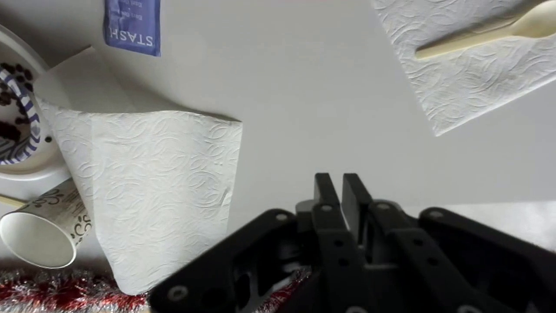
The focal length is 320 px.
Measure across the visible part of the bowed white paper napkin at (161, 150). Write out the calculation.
True size ~ 19.3 cm
Edges: (78, 186), (229, 121)
Apparent size = sqrt((229 - 78)**2 + (186 - 121)**2) = 164 px
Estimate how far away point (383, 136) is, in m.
0.401
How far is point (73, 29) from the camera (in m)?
0.366
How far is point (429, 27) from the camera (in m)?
0.337
